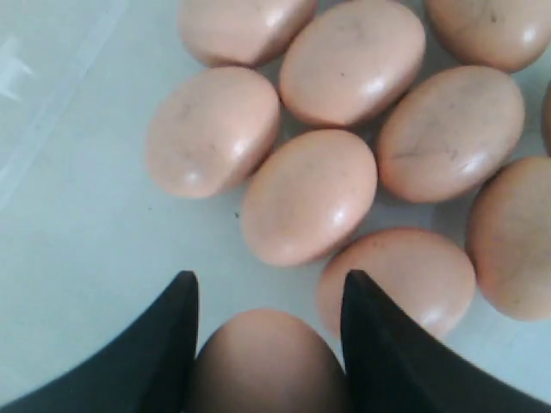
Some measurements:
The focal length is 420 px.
Query: If you stretched a string from point (399, 55) straight to point (436, 145), how long would it be? Roughly is fine.
Result: The distance is about 34 mm.
Query: If you stretched a string from point (187, 188) straight to point (240, 377), how long would it be? Roughly is fine.
Result: The distance is about 91 mm.
Query: If you stretched a string from point (447, 242) straight to point (464, 126), how long would it be? Roughly is fine.
Result: The distance is about 40 mm.
